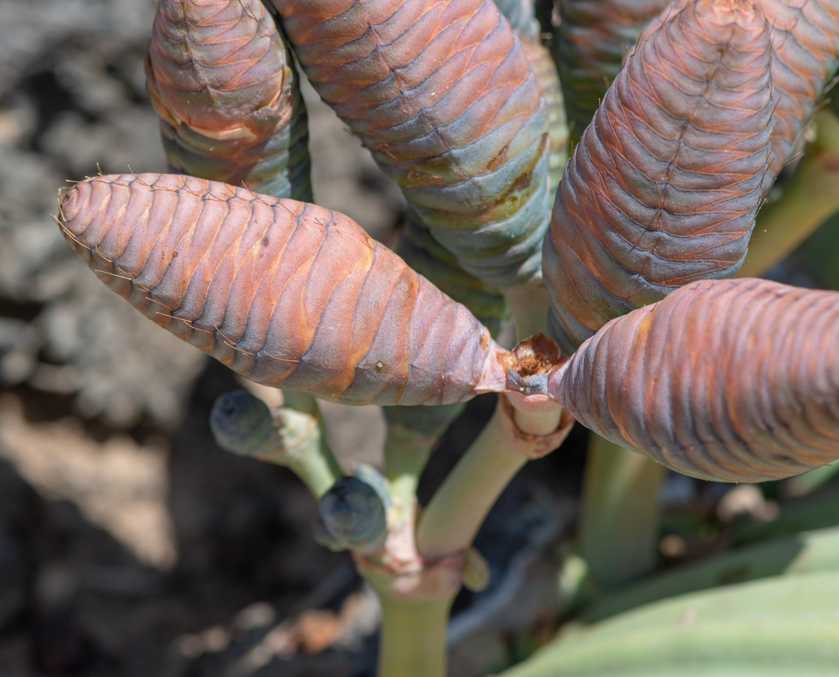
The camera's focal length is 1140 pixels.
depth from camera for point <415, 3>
0.128 m
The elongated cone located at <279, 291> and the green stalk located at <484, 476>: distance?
0.050 m
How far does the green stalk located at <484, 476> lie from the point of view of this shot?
0.158 m
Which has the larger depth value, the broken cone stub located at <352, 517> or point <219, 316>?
The broken cone stub located at <352, 517>
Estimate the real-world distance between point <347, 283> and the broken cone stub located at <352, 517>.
0.040 m
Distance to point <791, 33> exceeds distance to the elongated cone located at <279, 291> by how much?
0.021 m
